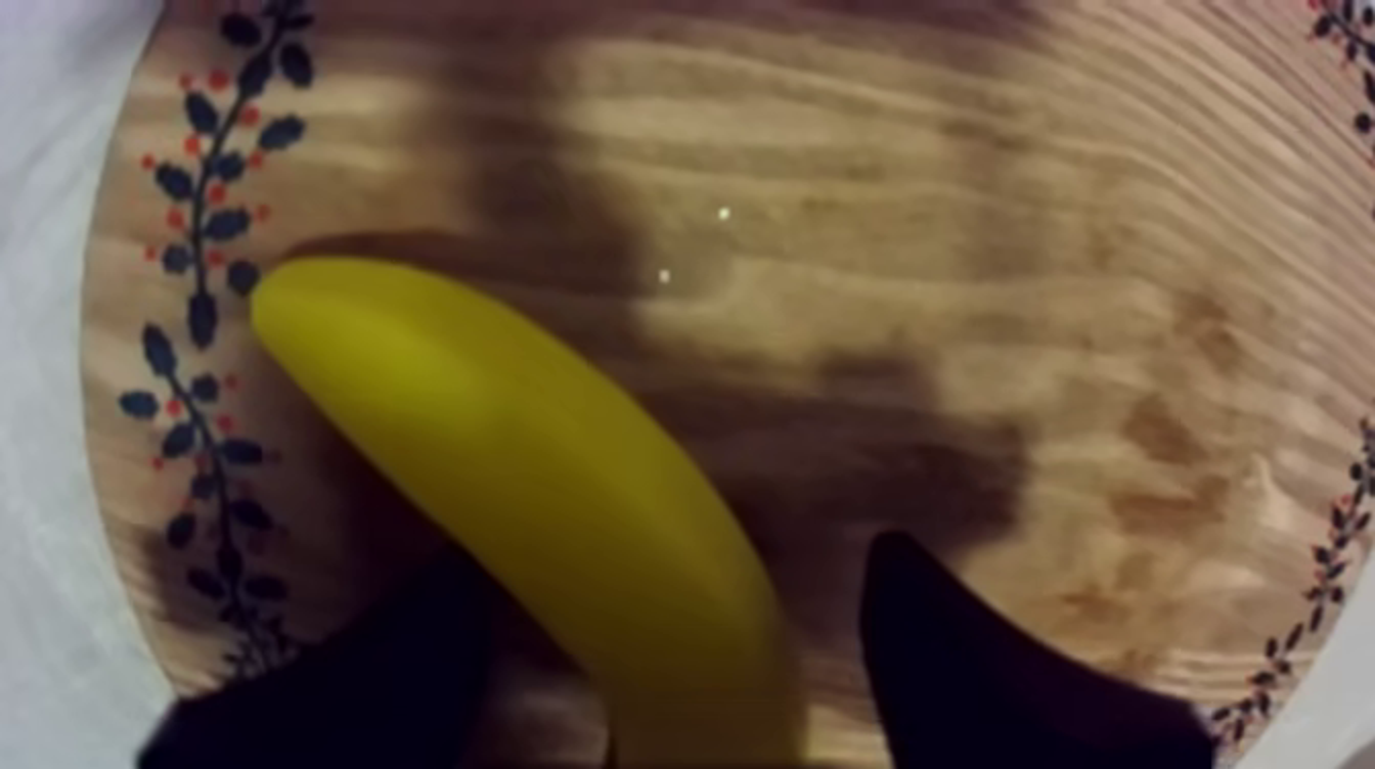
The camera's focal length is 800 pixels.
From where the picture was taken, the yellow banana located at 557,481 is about 3.7 in away.
